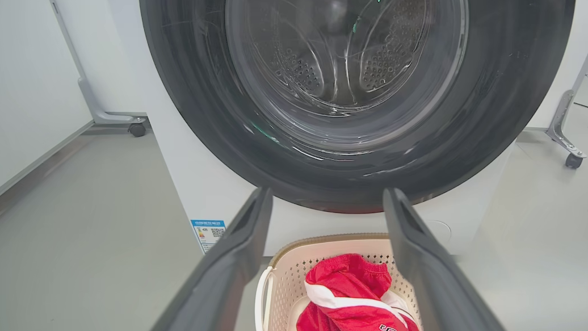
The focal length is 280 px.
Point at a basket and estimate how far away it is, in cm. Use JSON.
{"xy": [281, 298], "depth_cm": 45.3}
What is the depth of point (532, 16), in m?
0.28
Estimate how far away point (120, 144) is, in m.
1.01
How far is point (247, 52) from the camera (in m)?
0.39
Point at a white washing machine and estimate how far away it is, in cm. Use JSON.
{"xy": [359, 100], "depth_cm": 44.5}
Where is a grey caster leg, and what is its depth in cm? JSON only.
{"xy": [576, 155], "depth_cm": 92.4}
